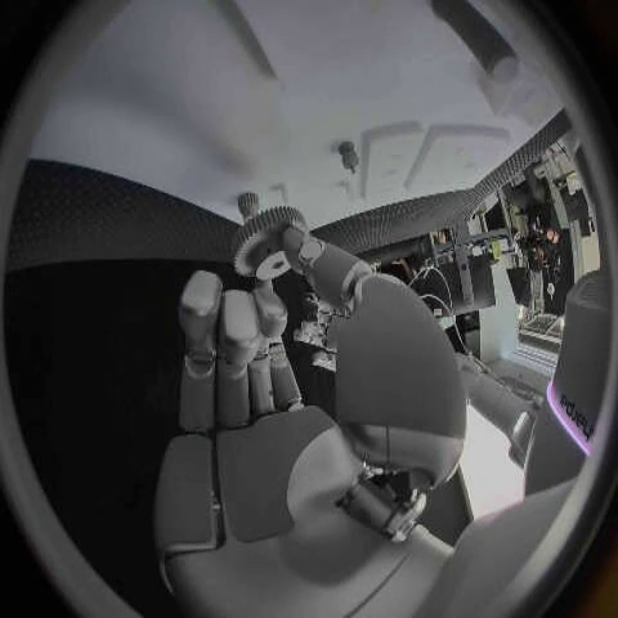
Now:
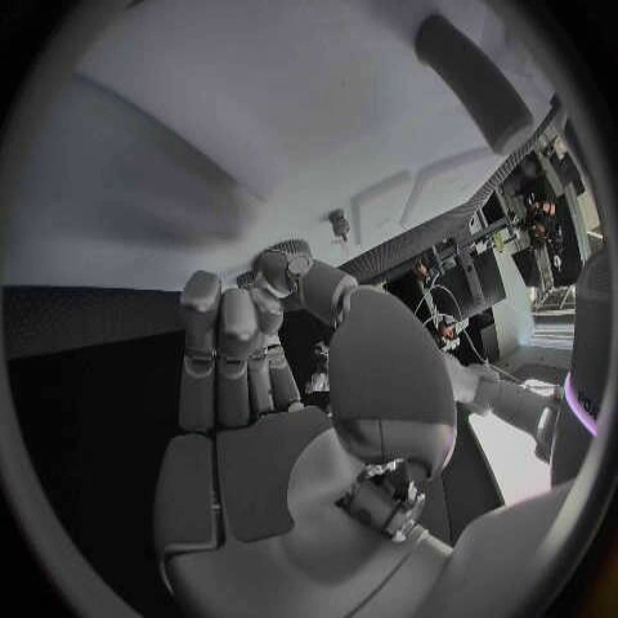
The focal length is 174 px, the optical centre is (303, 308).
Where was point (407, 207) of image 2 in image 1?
[414, 165]
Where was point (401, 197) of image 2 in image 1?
[409, 149]
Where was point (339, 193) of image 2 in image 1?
[350, 126]
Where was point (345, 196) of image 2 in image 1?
[356, 130]
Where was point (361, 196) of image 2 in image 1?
[372, 134]
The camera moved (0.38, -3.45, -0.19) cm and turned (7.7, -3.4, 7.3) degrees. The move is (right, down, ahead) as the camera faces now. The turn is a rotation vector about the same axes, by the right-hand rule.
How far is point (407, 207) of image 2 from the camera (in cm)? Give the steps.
Match in image 1: (414, 165)
Lens distortion: too large to triangulate
Depth by eye: about 15.4 cm
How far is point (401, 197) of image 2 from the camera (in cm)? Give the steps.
Match in image 1: (409, 149)
Lens distortion: too large to triangulate
Depth by eye: about 12.9 cm
